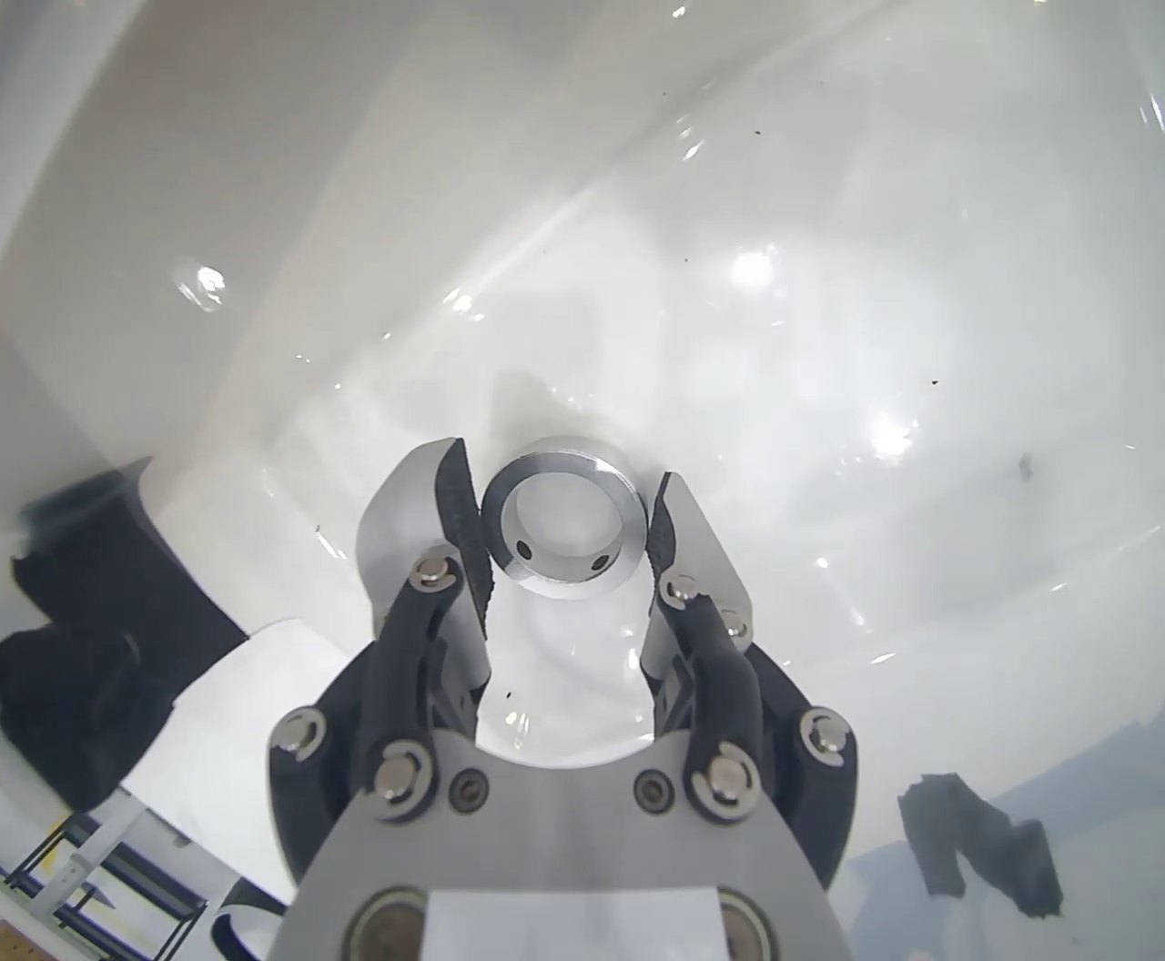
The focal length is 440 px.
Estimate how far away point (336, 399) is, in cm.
14.1
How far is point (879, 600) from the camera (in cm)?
14.0
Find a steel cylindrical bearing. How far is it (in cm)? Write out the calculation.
Pixel: (535, 565)
Endpoints: (534, 444), (593, 595)
Apparent size = sqrt((593 - 534)^2 + (595 - 444)^2) = 162 px
True size: about 5.1 cm
Depth = focal length * true size / apparent size = 440 * 5.1 / 162 = 13.9 cm
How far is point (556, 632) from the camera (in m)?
0.164
